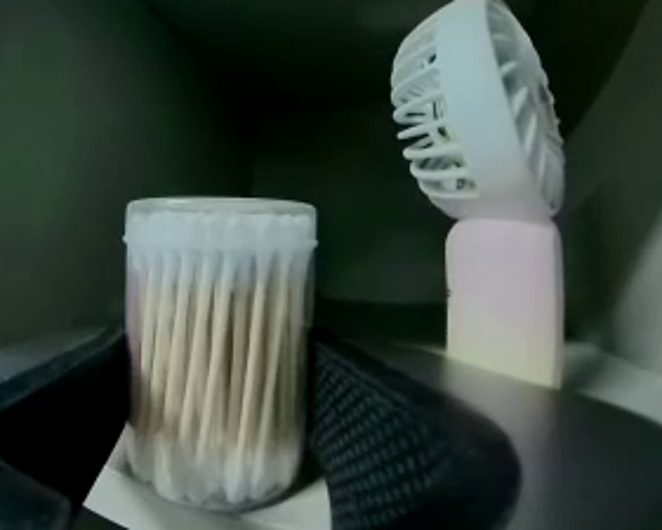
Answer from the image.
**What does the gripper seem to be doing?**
It seems to be grasping, or about to grasp or release, a clear container of cotton swabs between its dark fingers.

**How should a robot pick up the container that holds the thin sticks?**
It should grip the sides gently and keep the container upright so that it doesn't crack or spill.

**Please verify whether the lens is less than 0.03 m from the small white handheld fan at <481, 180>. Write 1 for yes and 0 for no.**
0

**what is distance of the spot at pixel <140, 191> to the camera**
0.193 m.

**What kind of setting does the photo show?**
It shows a dim, dark-walled space with a dark surface at the bottom and something pale partly visible on it.

